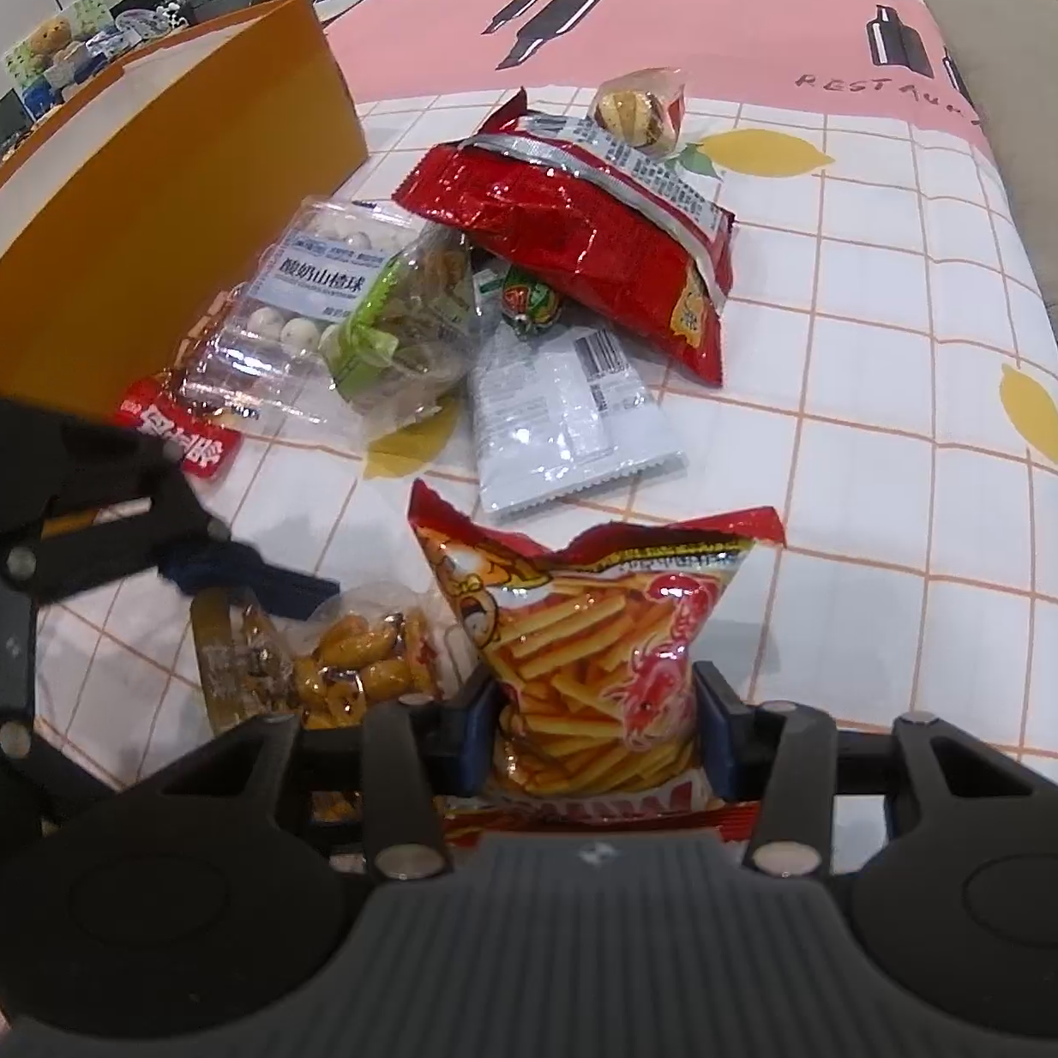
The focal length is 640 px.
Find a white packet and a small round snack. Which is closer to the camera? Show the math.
White packet: pixel (568, 418), depth ≈ 22.4 cm
Small round snack: pixel (640, 110), depth ≈ 26.5 cm
Depths: 22.4 < 26.5
Closer: white packet
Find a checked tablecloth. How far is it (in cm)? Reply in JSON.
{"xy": [910, 375], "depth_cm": 21.7}
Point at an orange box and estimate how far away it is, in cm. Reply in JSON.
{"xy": [139, 204], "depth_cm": 20.9}
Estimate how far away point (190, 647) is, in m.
0.208
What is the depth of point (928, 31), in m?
0.360
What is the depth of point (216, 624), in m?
0.171
